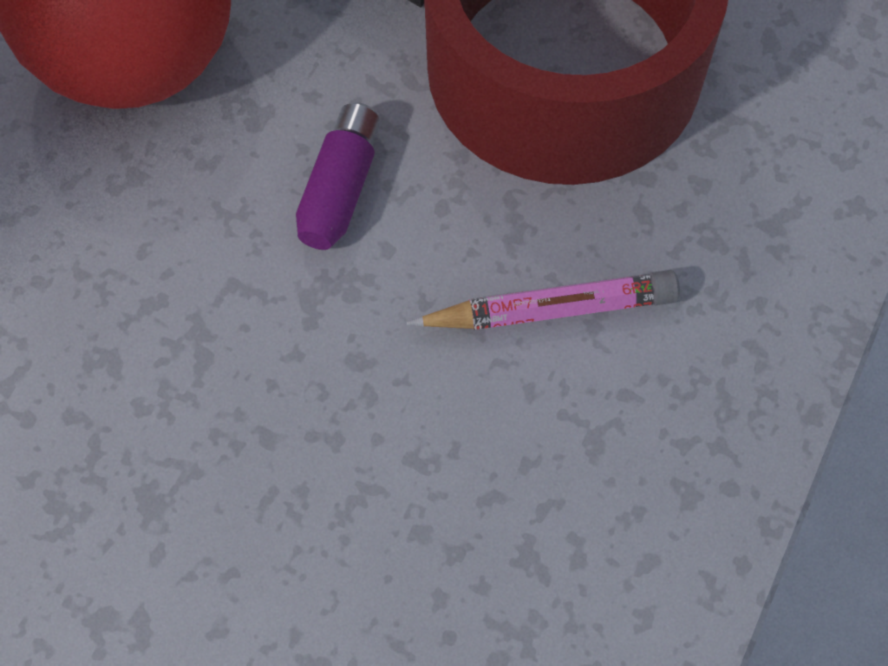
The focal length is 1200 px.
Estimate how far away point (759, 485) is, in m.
0.360
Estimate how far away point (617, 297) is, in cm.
37.5
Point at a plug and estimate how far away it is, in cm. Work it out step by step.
Location: (337, 177)
Edge pixels: (311, 247), (364, 104)
Apparent size = sqrt((364 - 311)**2 + (247 - 104)**2) = 153 px
Real size ~ 5.2 cm
Distance from the camera = focal length * real size / apparent size = 1200 * 5.2 / 153 = 40.8 cm
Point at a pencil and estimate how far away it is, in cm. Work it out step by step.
Location: (557, 302)
Edge pixels: (407, 324), (679, 285)
Apparent size = sqrt((679 - 407)**2 + (324 - 285)**2) = 275 px
Real size ~ 8.6 cm
Distance from the camera = focal length * real size / apparent size = 1200 * 8.6 / 275 = 37.5 cm
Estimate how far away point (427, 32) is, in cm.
38.8
